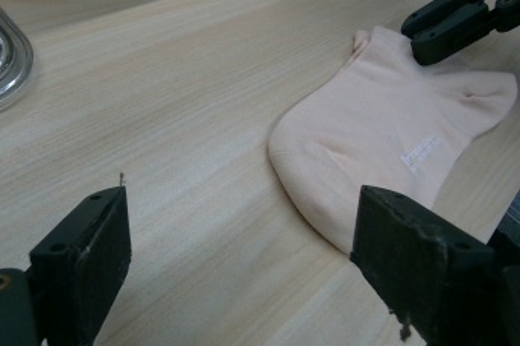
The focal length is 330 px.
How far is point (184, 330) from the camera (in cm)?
11.2
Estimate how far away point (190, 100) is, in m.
0.165
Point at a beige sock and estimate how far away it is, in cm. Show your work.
Location: (379, 132)
Edge pixels: (332, 80), (445, 179)
Span in pixels = sqrt((445 - 332)**2 + (179 - 80)**2) = 150 px
Actual span ~ 8.5 cm
Distance from the camera = focal length * actual span / span in pixels = 330 * 8.5 / 150 = 18.7 cm
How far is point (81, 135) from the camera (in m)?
0.140
